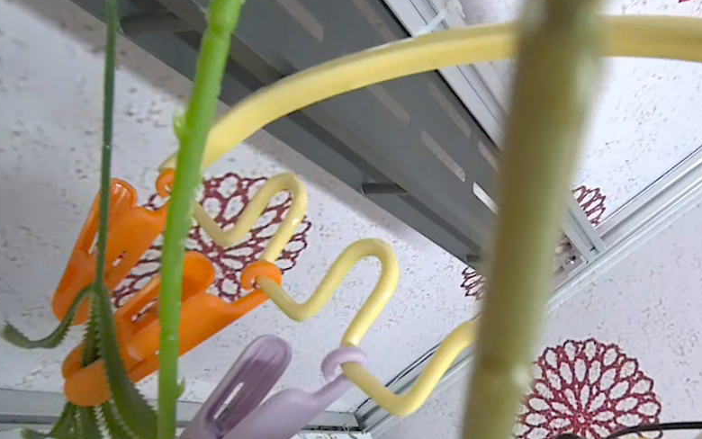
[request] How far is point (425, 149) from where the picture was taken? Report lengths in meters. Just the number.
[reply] 0.398
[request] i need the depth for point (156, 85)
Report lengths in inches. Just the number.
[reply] 15.4
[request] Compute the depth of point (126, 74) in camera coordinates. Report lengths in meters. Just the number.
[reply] 0.380
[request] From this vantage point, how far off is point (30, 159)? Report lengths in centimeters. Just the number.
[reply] 39.1
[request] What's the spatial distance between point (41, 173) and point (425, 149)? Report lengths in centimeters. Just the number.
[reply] 22.7
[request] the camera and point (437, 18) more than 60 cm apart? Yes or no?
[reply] No.
